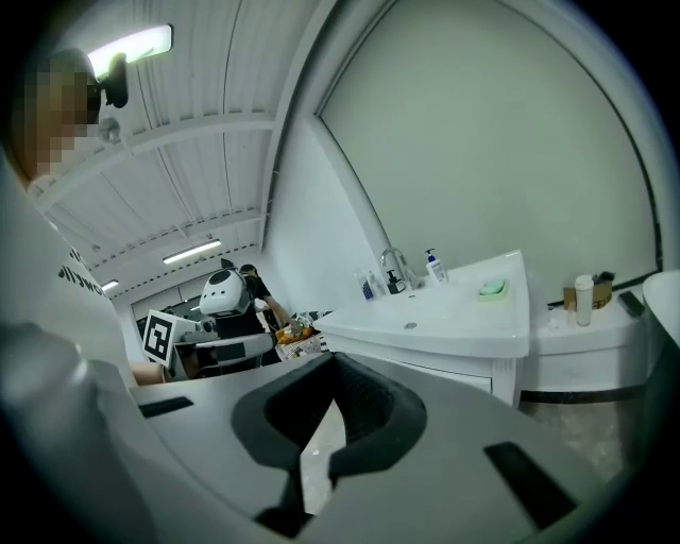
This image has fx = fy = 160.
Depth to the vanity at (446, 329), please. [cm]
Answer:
About 31.7 centimeters.
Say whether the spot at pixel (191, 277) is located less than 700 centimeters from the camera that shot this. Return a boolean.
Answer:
True
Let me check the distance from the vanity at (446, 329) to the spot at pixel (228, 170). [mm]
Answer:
About 2566 millimeters.
